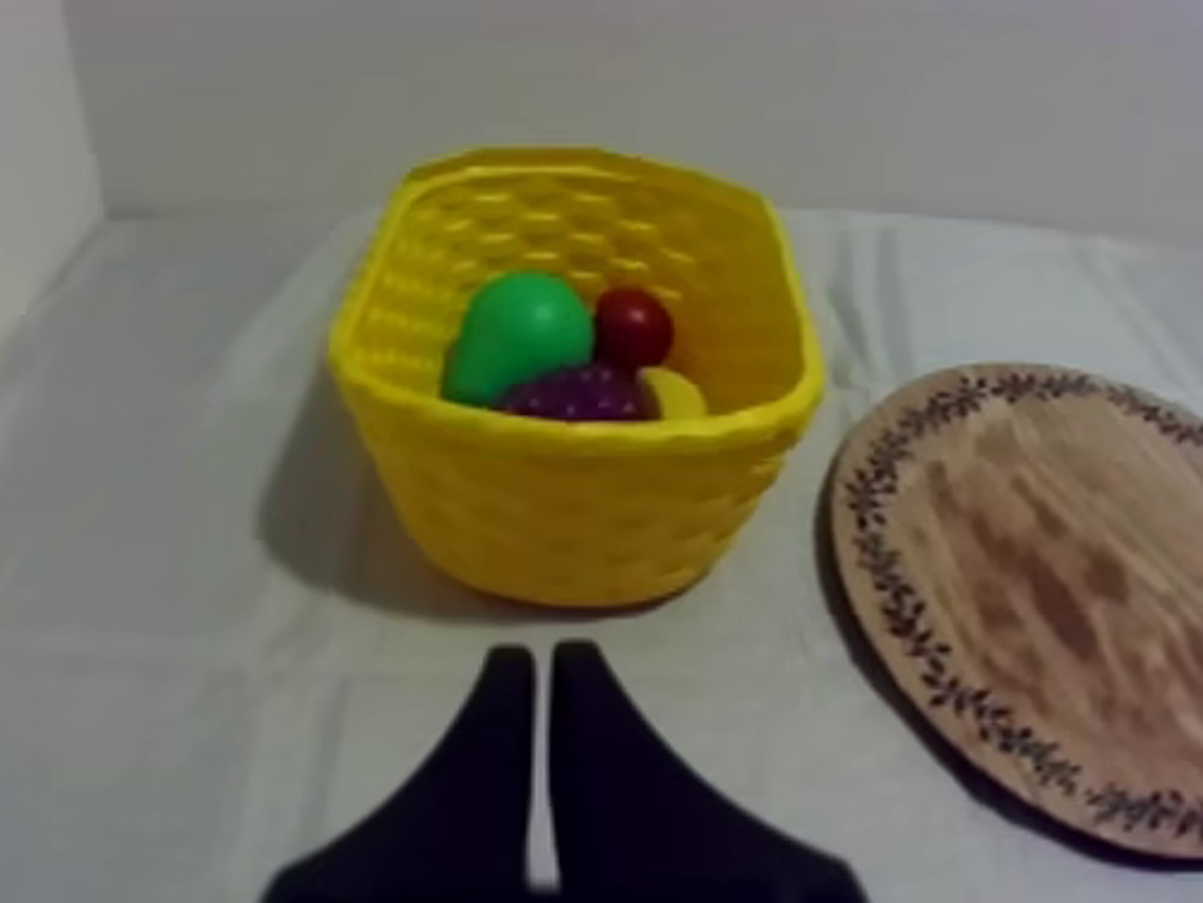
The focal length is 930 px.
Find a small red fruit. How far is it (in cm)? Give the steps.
Pixel: (630, 315)
Opposite edges: (595, 327), (674, 331)
Size in pixels = sqrt((674 - 595)**2 + (331 - 327)**2) = 79 px
Actual size ~ 4.2 cm
Distance from the camera = focal length * actual size / size in pixels = 930 * 4.2 / 79 = 49.4 cm
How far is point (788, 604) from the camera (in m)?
0.386
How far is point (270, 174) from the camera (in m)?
0.681
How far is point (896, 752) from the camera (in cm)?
32.4
